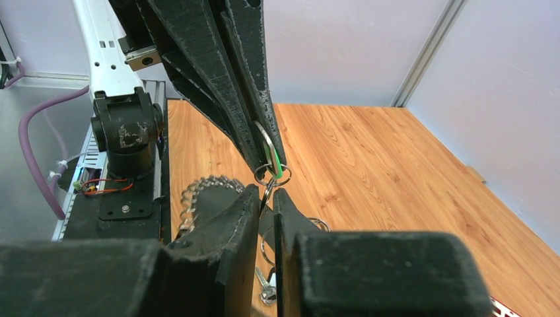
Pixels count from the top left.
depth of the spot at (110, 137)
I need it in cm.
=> It's about 36.0 centimetres away.
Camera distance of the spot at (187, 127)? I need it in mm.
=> 594 millimetres or so.
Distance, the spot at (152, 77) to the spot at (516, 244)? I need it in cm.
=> I'd say 86.2 centimetres.
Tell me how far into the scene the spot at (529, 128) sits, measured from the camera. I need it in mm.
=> Roughly 598 millimetres.
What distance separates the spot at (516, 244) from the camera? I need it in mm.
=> 543 millimetres, roughly.
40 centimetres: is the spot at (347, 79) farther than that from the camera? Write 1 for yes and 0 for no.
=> 1
